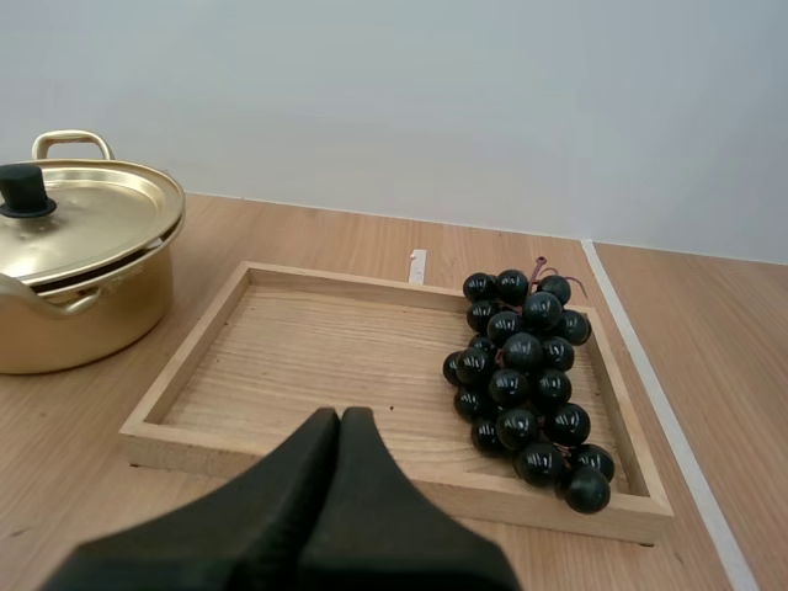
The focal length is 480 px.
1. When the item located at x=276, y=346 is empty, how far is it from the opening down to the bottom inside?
Approx. 1.6 cm
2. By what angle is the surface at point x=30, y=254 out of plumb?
Approx. 82 degrees
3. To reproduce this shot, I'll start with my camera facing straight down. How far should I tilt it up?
Approx. 54 degrees
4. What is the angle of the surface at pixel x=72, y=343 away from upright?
Approx. 14 degrees
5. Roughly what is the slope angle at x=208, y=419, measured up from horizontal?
Approx. 1 degree
